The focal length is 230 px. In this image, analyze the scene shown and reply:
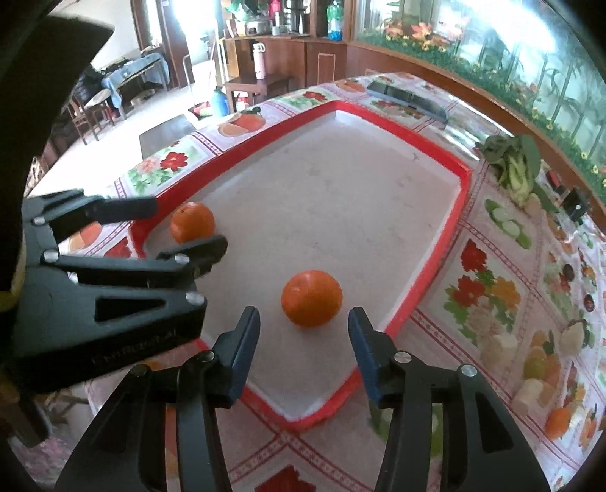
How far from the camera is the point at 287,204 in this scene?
7.98 inches

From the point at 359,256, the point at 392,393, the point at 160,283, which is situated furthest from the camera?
the point at 359,256

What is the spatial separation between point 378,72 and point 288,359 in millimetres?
1419

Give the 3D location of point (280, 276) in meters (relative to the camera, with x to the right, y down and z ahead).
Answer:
(-0.015, 0.017, 0.167)

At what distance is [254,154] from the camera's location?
22.9 centimetres

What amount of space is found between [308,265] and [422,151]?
0.204 m

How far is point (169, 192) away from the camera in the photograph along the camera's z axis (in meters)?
0.180

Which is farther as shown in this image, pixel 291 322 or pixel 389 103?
pixel 389 103

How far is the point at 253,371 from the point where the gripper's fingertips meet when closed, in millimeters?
51

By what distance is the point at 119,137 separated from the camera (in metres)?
1.816

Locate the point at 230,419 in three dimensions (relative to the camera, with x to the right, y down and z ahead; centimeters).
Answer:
(-4.6, 10.7, 11.6)

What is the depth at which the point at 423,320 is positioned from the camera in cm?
15.2

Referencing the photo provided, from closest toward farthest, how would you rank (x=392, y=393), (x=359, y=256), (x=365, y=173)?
(x=392, y=393)
(x=359, y=256)
(x=365, y=173)

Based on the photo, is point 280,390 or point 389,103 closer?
point 280,390

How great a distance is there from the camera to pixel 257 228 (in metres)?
0.189

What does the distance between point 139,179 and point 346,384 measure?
0.965 feet

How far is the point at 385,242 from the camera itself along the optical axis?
18.4cm

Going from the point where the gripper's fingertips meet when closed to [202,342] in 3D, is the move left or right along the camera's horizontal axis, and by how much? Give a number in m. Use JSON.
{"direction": "left", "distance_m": 0.060}

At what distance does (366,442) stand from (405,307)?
0.310 ft

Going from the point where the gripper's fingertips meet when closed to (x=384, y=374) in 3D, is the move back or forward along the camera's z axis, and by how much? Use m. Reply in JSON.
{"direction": "back", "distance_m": 0.057}

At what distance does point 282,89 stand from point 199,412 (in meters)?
1.554

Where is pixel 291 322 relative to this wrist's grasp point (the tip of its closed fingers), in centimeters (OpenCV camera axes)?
(-0.8, 1.0, 2.1)

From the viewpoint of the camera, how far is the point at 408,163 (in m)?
0.240

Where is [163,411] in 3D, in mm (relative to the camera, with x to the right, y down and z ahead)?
(-51, 60, 61)

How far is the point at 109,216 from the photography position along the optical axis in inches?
4.53

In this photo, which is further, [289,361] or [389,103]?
[389,103]

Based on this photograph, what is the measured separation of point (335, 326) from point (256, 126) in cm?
25.9
